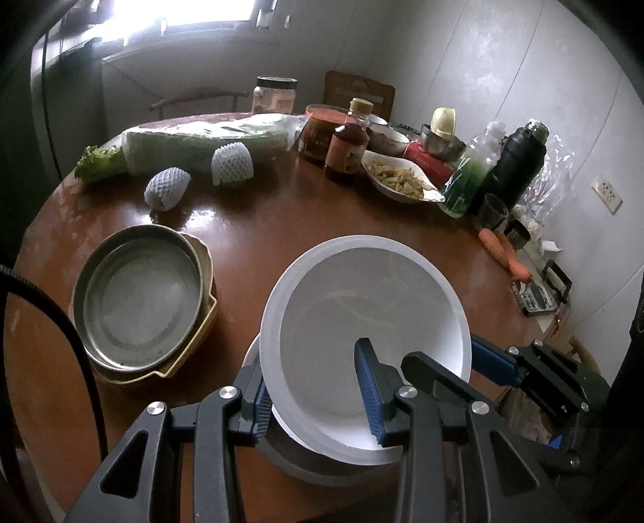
### i need the depth for the spot at pixel (253, 248)
Use centimeters. Round it.
~28 cm

### i need the depth for the grey bowl at (314, 471)
Use centimeters. Round it.
~13 cm

### i need the depth for the wrapped cabbage at (205, 141)
Use centimeters. Round it.
~29 cm

### i need the depth for the round brown table at (282, 225)
Use centimeters. Round it.
~32 cm

### i need the depth for the sauce bottle at (347, 145)
Use centimeters. Round it.
~36 cm

### i need the depth for the white bowl at (334, 455)
Use centimeters. Round it.
~8 cm

### What depth does the camera see the metal plate at (141, 298) at, in centimeters? Round it.
~18 cm

